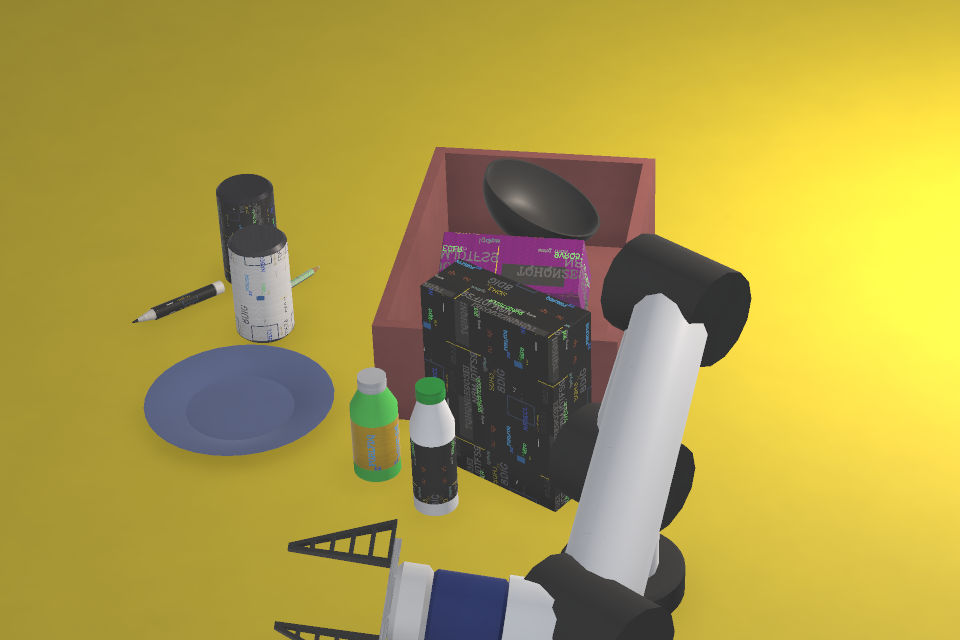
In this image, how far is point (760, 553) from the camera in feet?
7.908

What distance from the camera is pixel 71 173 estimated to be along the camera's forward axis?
307.9 centimetres

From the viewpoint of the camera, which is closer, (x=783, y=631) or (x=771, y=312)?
(x=783, y=631)

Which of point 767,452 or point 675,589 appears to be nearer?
point 675,589

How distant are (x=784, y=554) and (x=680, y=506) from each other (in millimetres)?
170

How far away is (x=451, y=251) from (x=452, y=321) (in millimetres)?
263

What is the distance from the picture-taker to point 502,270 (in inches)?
105.31

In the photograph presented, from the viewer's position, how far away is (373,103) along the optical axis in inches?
126.25

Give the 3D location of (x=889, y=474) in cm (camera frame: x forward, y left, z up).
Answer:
(251.0, -42.3, -16.0)

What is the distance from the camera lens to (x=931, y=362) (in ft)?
8.772

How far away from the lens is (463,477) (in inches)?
99.55

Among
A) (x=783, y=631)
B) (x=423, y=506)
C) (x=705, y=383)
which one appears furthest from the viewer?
(x=705, y=383)

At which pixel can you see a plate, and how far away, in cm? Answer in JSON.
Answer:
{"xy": [239, 400], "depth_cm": 264.9}

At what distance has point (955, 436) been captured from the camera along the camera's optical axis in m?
2.560

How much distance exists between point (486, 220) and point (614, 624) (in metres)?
1.048

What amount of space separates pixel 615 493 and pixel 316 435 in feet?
2.083

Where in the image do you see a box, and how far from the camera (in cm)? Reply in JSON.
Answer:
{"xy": [506, 373], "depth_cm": 242.3}

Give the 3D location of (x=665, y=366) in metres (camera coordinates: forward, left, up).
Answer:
(2.140, -0.164, -0.041)

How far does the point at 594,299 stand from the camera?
2.794 metres
